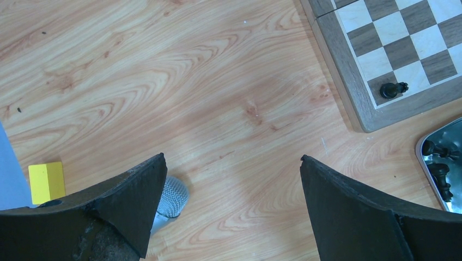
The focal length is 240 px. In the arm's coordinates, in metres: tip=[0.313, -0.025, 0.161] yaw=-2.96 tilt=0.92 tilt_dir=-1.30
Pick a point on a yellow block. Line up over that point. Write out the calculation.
Yellow block: at (45, 173)
Where the gripper would land: (246, 149)
Gap right in the picture ≈ -0.252 m
Gap up in the picture ≈ -0.034 m
Picture right, in the arm's axes = (cos(yaw), sin(yaw)) = (cos(-2.96), sin(-2.96)) = (-0.984, -0.181)
Picture up, in the arm's axes = (-sin(yaw), cos(yaw)) = (0.181, -0.984)
Move = gap right · picture right + gap up · picture up = -0.252 · (-0.984, -0.181) + (-0.034) · (0.181, -0.984) = (0.242, 0.079) m
Target = tip + move = (0.313, -0.025) + (0.242, 0.079) = (0.555, 0.054) m
Distance to move = √(0.242² + 0.079²) = 0.255 m
Lined up to begin with (within 0.02 m)? 0.255 ≥ 0.02, so no
